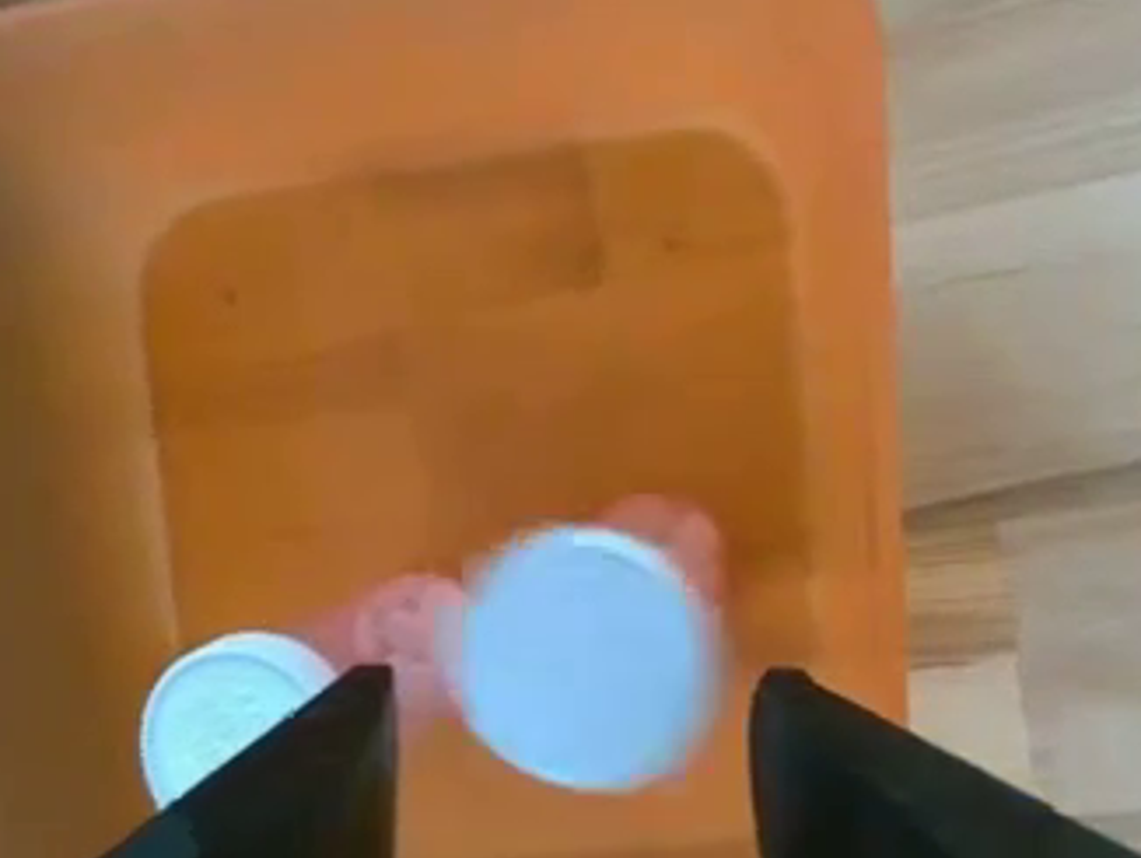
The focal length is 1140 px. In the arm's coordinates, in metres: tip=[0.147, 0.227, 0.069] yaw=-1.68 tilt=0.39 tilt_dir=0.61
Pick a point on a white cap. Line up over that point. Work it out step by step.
White cap: pixel (575, 656)
Where the gripper would land: (586, 704)
Error right in the picture: about -0.001 m
Error up in the picture: about 0.005 m
Picture right, in the arm's axes = (cos(yaw), sin(yaw)) = (cos(-1.68), sin(-1.68)) = (-0.109, -0.994)
Picture up, in the arm's axes = (-sin(yaw), cos(yaw)) = (0.994, -0.109)
Move = error right * picture right + error up * picture up = -0.001 * (-0.109, -0.994) + 0.005 * (0.994, -0.109) = (0.005, 0.000) m
Goal = tip + move = (0.147, 0.227) + (0.005, 0.000) = (0.152, 0.227) m
Distance to move = sqrt(0.005^2 + 0.000^2) = 0.005 m
Lined up to begin with (within 0.02 m)? 0.005 < 0.02, so yes
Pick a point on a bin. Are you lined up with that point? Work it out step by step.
Bin: pixel (8, 404)
Where the gripper would land: (586, 704)
Error right in the picture: about -0.093 m
Error up in the picture: about 0.034 m
Picture right, in the arm's axes = (cos(yaw), sin(yaw)) = (cos(-1.68), sin(-1.68)) = (-0.109, -0.994)
Picture up, in the arm's axes = (-sin(yaw), cos(yaw)) = (0.994, -0.109)
Move = error right * picture right + error up * picture up = -0.093 * (-0.109, -0.994) + 0.034 * (0.994, -0.109) = (0.044, 0.089) m
Goal = tip + move = (0.147, 0.227) + (0.044, 0.089) = (0.191, 0.316) m
Distance to move = sqrt(0.044^2 + 0.089^2) = 0.099 m
Lined up (within 0.02 m)? 0.099 >= 0.02, so no
